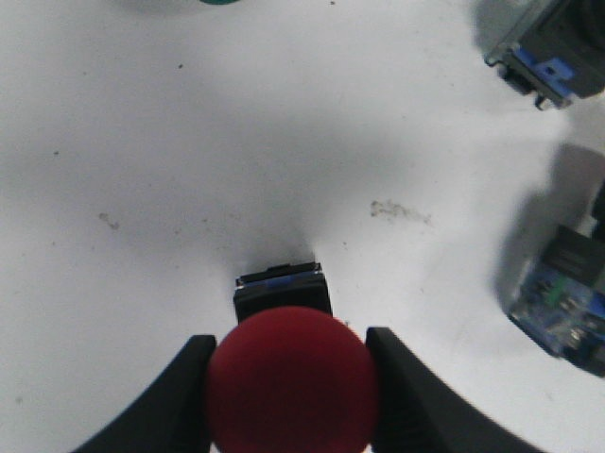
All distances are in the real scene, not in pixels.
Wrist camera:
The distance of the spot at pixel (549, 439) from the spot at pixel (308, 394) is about 6.2 in.
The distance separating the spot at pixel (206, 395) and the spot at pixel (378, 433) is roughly 1.5 in.
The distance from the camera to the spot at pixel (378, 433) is 4.1 in.
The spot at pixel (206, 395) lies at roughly 3.9 in from the camera.
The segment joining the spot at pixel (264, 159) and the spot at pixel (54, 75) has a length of 3.5 in.
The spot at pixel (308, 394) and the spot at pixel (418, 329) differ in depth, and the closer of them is the spot at pixel (308, 394).
